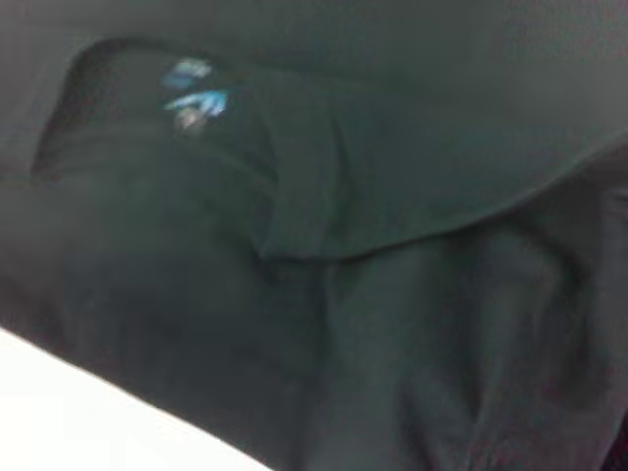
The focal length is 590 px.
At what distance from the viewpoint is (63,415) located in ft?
0.91

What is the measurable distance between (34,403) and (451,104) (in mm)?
243

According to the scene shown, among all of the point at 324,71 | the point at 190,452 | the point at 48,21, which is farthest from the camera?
the point at 48,21

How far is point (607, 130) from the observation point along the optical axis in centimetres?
25.4

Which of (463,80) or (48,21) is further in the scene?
(48,21)

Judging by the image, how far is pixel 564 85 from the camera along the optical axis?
26.7 centimetres

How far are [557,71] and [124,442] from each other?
0.835ft

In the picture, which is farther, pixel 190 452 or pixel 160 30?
pixel 160 30

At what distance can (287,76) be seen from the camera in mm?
317

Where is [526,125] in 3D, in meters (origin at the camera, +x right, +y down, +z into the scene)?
(0.092, -0.050, 0.266)

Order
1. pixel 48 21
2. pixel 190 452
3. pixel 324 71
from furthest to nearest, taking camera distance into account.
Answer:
1. pixel 48 21
2. pixel 324 71
3. pixel 190 452

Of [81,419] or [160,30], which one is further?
[160,30]

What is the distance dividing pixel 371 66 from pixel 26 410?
23.7 centimetres

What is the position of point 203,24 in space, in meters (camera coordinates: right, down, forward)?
(-0.067, -0.123, 0.345)

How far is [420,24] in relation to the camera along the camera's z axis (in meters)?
0.30

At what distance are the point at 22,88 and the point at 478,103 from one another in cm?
27.4

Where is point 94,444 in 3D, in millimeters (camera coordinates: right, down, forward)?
(-100, 92, 268)

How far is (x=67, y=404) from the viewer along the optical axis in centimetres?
27.9

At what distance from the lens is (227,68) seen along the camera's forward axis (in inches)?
13.05

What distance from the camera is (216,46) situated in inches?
13.29

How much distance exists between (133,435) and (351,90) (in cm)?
19.2

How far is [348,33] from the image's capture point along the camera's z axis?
313 millimetres

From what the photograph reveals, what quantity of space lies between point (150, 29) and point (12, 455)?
0.24m
